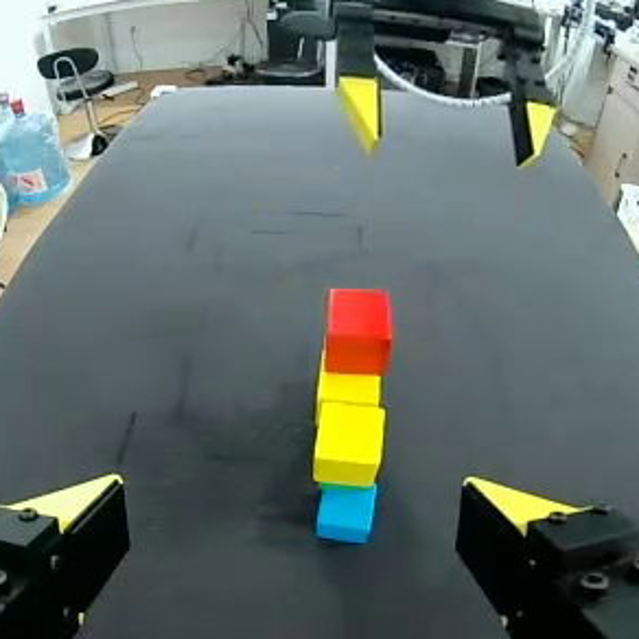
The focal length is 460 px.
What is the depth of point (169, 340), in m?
0.361
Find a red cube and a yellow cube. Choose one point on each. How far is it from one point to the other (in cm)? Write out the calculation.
Red cube: at (359, 311), depth ≈ 21.9 cm
Yellow cube: at (349, 447), depth ≈ 20.5 cm
Difference across the image ≈ 6.3 cm
Depth difference = 21.9 - 20.5 = 1.4 cm
Total distance = √(difference across the image² + depth difference²) = √(6.3² + 1.4²) = 6.5 cm
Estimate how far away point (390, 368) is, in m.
0.339
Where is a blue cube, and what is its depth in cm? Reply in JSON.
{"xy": [349, 504], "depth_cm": 24.0}
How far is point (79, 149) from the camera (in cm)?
219.4
